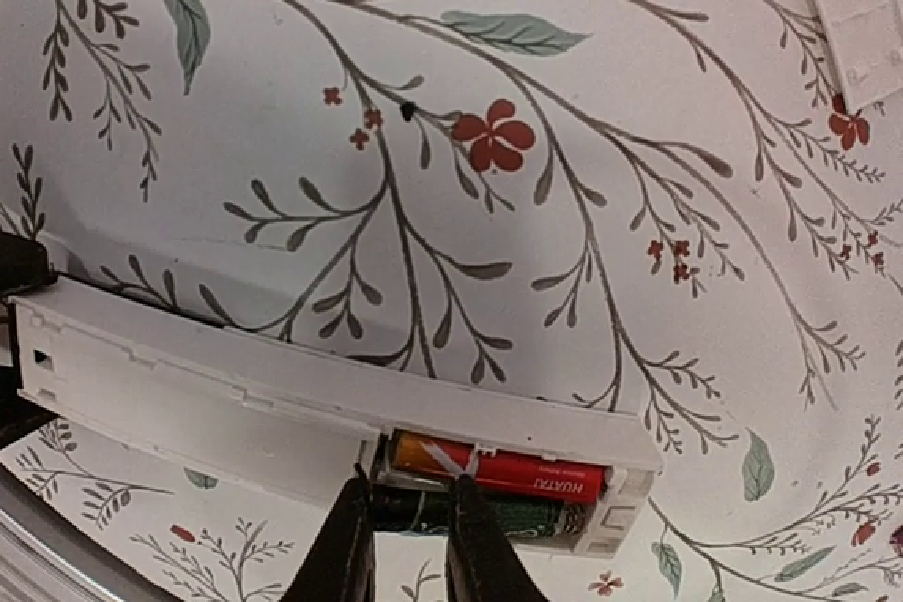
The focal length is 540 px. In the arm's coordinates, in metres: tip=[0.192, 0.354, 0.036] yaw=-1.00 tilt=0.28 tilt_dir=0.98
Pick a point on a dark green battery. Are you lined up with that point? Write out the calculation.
Dark green battery: pixel (418, 512)
Spot straight below the gripper: (421, 422)
Offset right in the image: about 0.002 m
Offset up in the image: about 0.006 m (measured in the arm's xy plane; from this camera angle, the point appears below the landing spot)
Image right, in the arm's axes = (cos(yaw), sin(yaw)) = (cos(-1.00), sin(-1.00)) = (0.540, -0.841)
Image up, in the arm's axes = (-sin(yaw), cos(yaw)) = (0.841, 0.540)
Move = offset right * image right + offset up * image up = 0.002 * (0.540, -0.841) + 0.006 * (0.841, 0.540) = (0.006, 0.002) m
Target = tip + move = (0.192, 0.354) + (0.006, 0.002) = (0.198, 0.356) m
Distance to move = sqrt(0.006^2 + 0.002^2) = 0.006 m
Lined up (within 0.02 m)? 0.006 < 0.02, so yes
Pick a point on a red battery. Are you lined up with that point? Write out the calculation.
Red battery: pixel (512, 473)
Spot straight below the gripper: (421, 422)
Offset right in the image: about 0.020 m
Offset up in the image: about 0.001 m
Image right, in the arm's axes = (cos(yaw), sin(yaw)) = (cos(-1.00), sin(-1.00)) = (0.540, -0.841)
Image up, in the arm's axes = (-sin(yaw), cos(yaw)) = (0.841, 0.540)
Move = offset right * image right + offset up * image up = 0.020 * (0.540, -0.841) + 0.001 * (0.841, 0.540) = (0.012, -0.016) m
Target = tip + move = (0.192, 0.354) + (0.012, -0.016) = (0.204, 0.338) m
Distance to move = sqrt(0.012^2 + (-0.016)^2) = 0.02000 m
Lined up (within 0.02 m)? 0.02000 >= 0.02, so no
